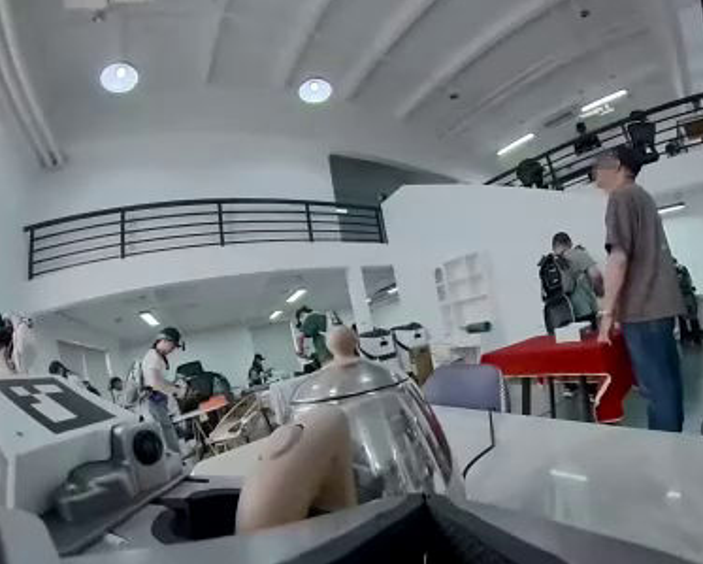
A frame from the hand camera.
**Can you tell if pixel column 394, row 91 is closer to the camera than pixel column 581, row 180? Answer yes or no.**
no

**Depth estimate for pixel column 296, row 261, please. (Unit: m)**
4.67 metres, roughly.

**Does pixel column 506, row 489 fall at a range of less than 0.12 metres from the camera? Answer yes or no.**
no

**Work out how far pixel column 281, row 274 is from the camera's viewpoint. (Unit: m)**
Depth: 4.65 metres.

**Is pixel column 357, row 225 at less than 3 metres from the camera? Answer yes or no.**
no

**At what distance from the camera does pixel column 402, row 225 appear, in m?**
Roughly 5.10 metres from the viewpoint.

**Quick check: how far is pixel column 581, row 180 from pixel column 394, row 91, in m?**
Approximately 4.05 metres.

